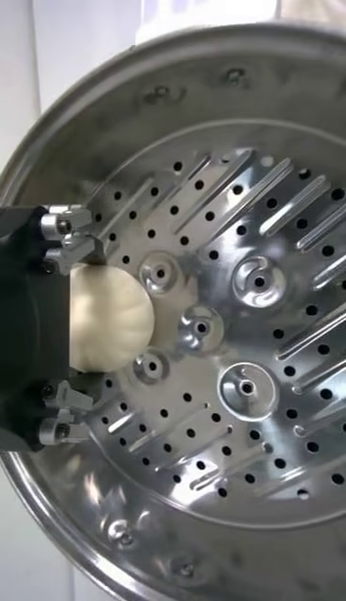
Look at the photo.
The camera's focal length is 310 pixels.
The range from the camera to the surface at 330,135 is 6.8 inches.
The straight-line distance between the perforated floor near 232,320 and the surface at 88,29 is 19.1 inches.
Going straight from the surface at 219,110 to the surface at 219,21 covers 1.7 inches.
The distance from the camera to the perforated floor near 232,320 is 8.4 inches.
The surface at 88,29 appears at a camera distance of 17.1 inches.
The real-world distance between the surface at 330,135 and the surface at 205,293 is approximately 4.7 inches.
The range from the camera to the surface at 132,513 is 8.7 inches.
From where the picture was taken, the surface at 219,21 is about 6.3 inches away.
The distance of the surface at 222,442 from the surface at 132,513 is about 3.3 inches.
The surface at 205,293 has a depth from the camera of 8.7 inches.
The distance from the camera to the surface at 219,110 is 7.7 inches.
